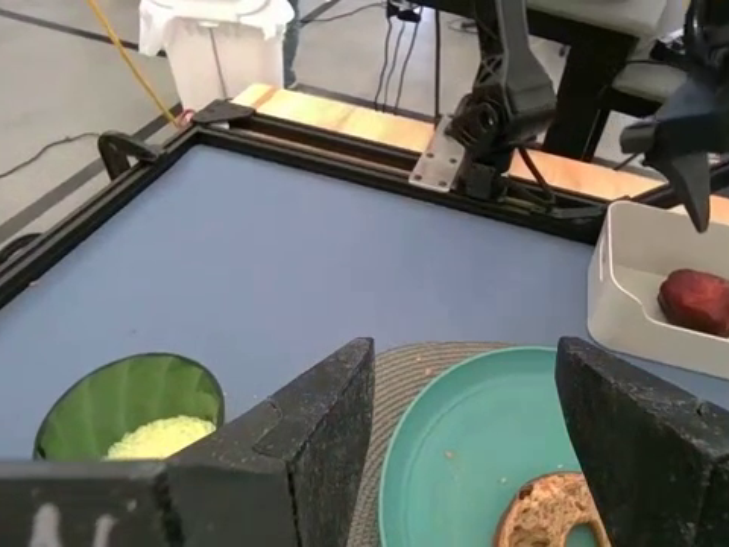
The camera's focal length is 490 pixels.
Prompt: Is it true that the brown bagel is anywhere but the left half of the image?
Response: yes

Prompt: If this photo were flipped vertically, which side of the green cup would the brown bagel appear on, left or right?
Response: right

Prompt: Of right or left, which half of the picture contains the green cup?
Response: left

